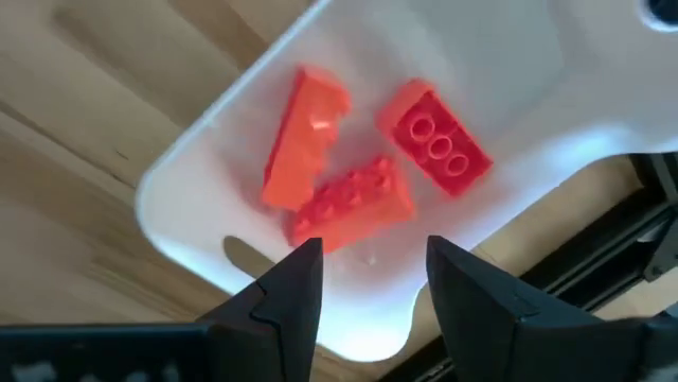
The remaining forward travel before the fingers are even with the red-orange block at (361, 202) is 69mm.
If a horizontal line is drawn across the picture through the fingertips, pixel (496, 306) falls below it.
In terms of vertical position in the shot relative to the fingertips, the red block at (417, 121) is further up.
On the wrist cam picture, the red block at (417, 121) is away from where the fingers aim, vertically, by 28mm up.
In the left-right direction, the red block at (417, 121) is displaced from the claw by 25mm to the right.
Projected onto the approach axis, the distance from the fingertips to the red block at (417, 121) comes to 78mm.
